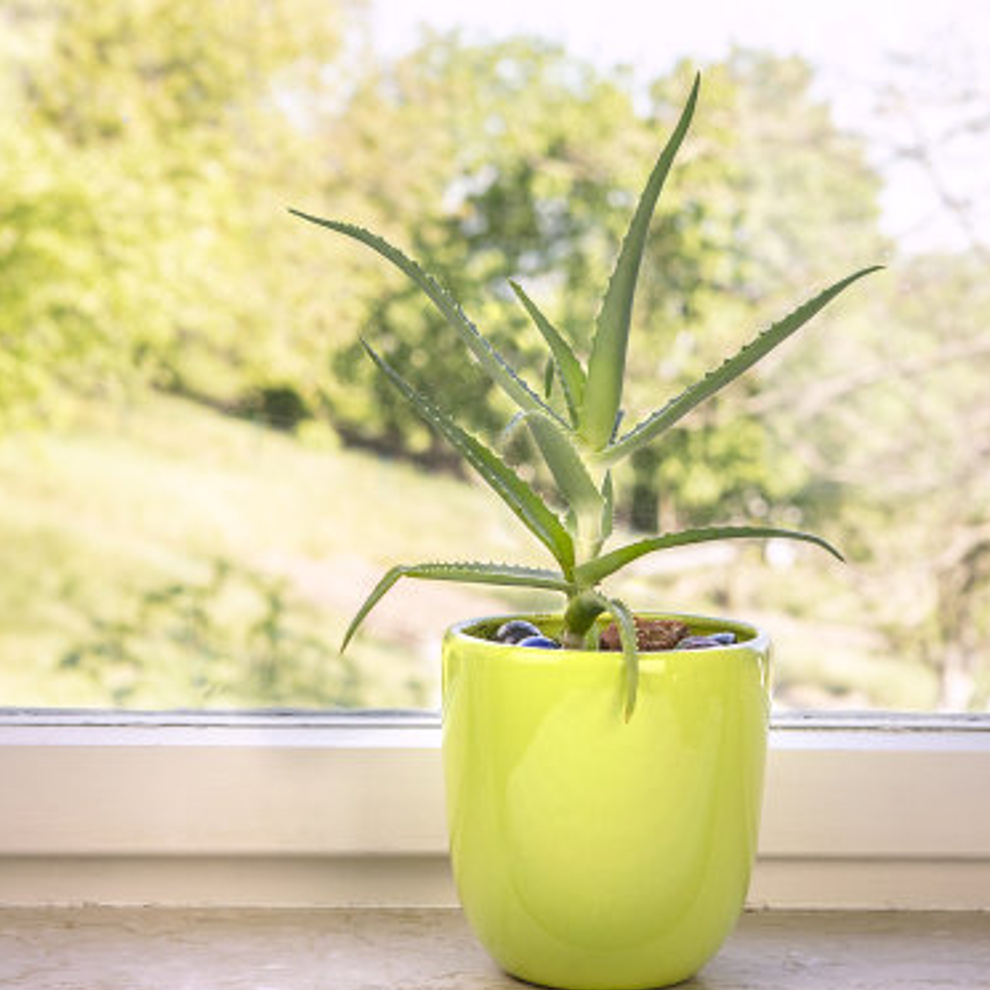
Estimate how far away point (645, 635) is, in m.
0.697
